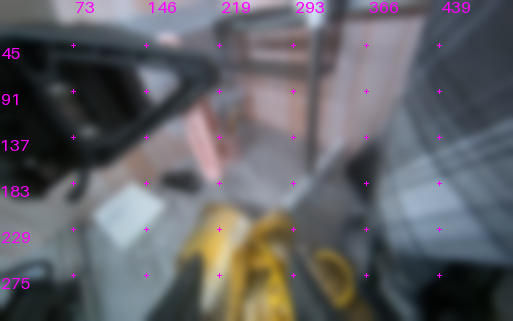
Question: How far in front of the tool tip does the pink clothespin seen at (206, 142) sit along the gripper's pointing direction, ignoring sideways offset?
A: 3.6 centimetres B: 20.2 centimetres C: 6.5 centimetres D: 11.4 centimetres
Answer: A

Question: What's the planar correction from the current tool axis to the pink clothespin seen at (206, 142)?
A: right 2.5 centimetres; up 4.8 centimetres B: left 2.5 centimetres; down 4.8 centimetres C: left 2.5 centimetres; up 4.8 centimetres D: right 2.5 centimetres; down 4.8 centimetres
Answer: C

